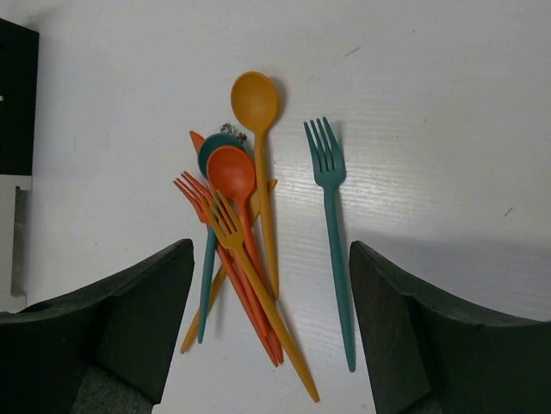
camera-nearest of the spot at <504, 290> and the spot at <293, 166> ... the spot at <504, 290>
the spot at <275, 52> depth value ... 0.263 meters
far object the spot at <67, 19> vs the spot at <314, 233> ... the spot at <67, 19>
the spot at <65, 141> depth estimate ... 0.412 meters
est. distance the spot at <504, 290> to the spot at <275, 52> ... 0.226 meters
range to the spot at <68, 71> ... 0.407 meters
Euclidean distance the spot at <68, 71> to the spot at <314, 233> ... 0.374 meters
